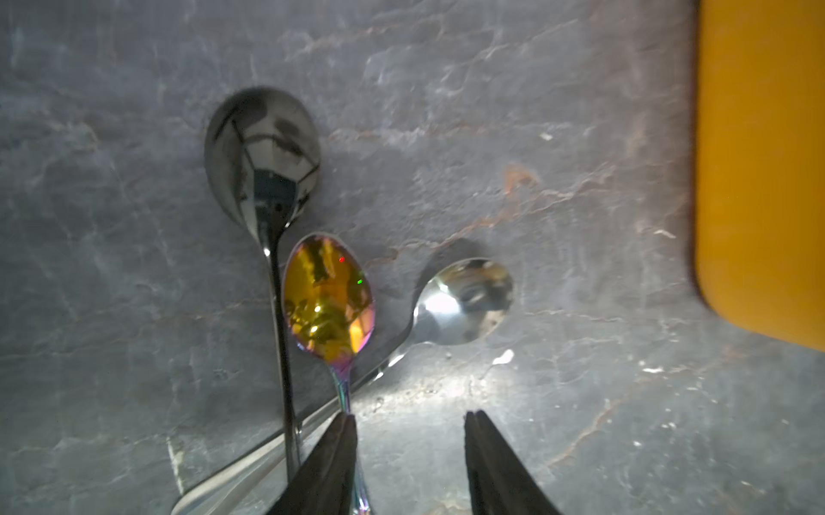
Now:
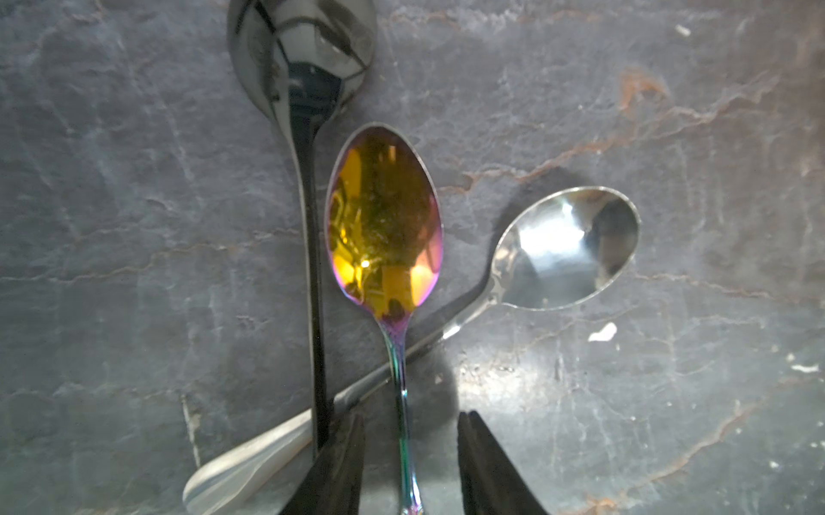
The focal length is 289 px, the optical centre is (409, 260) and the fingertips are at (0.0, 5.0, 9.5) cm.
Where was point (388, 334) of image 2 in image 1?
[336, 374]
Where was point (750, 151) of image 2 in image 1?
[600, 218]
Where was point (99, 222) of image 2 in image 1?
[94, 305]
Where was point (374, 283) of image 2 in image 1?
[322, 339]
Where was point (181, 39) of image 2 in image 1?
[163, 160]
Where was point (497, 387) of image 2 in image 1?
[425, 406]
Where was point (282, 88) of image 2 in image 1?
[249, 189]
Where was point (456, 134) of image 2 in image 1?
[384, 219]
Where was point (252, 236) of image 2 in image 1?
[224, 306]
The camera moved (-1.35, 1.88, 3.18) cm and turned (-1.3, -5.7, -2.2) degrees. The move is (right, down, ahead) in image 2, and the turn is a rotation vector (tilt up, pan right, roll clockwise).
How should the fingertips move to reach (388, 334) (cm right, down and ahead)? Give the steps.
Same point in image 1: (336, 374)
Lens distortion: small, but non-square pixels can throw off triangulation
Depth by eye ≈ 9.2 cm
Right of the camera = (x − centre x) × depth ÷ focal length = (388 − 409) × 9.2 ÷ 289 = -0.7 cm
Down from the camera = (y − centre y) × depth ÷ focal length = (334 − 260) × 9.2 ÷ 289 = 2.4 cm
From the fingertips = (right, down, depth) − fingertips = (-0.7, 2.4, 9.2) − (0.0, 5.0, 9.5) = (-0.7, -2.6, -0.3) cm
Is that point where the fingertips would close? no
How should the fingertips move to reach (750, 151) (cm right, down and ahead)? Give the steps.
Same point in image 1: (600, 218)
Lens distortion: small
With the camera's turn undone = (600, 218) rotated by (1.3, 5.7, 2.2) degrees = (647, 216)
Shift in x = 647 − 750 = -103 px
Pixels from centre = 647 − 409 = 238 px
Depth = (focal length × move right − pixels from centre × move ahead) ÷ shift = (289 × (-1.35) − 238 × 3.18) ÷ (-103) = (-390.15 − 756.84) ÷ (-103) = -1146.99 ÷ (-103) = 11.1 cm
Right of the camera ≈ 13.1 cm
Down from the camera ≈ -4.0 cm
From the fingertips = (right, down, depth) − fingertips = (13.1, -4.0, 11.1) − (0.0, 5.0, 9.5) = (13.1, -9.0, 1.6) cm
Is that point where the fingertips would close? no
